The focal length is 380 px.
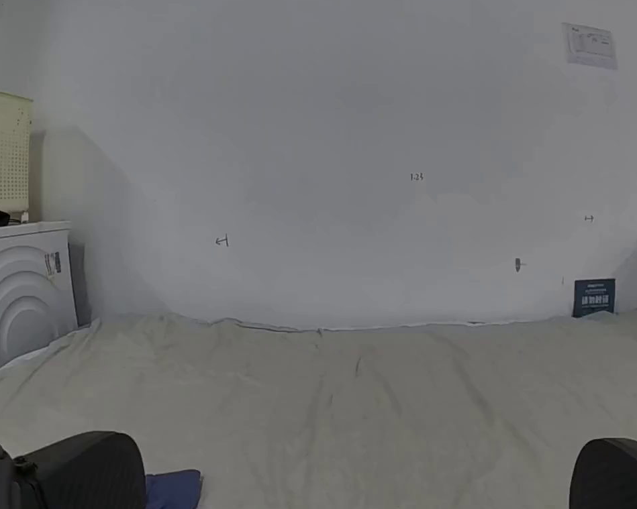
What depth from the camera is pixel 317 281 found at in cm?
122.9

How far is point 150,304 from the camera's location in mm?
1338

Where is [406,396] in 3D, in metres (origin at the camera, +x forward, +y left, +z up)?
(0.666, -0.159, -0.266)

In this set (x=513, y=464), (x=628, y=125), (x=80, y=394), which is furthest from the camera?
(x=628, y=125)

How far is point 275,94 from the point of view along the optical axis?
118.6 centimetres

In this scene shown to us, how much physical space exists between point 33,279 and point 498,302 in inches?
60.56

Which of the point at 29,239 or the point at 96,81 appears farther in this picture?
the point at 96,81

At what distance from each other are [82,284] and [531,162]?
5.700 ft

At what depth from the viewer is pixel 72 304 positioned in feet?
4.108

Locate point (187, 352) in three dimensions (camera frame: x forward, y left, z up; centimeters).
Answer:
(91.2, 33.2, -24.4)

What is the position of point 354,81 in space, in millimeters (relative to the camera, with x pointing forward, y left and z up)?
(1145, -105, 557)

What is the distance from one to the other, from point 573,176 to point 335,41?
3.024ft

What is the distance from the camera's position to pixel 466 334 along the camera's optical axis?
998mm

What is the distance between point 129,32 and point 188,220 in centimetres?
81.0

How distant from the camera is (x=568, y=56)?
1.021 metres

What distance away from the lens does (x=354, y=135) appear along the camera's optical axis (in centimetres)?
116.5

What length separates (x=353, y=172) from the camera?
3.867 feet

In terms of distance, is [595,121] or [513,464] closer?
[513,464]

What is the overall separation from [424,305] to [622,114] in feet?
3.318

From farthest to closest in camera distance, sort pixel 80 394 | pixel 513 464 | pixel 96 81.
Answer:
pixel 96 81
pixel 80 394
pixel 513 464

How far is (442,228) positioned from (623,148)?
2.472 feet

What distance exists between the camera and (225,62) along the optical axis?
3.927ft

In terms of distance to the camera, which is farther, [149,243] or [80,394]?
[149,243]
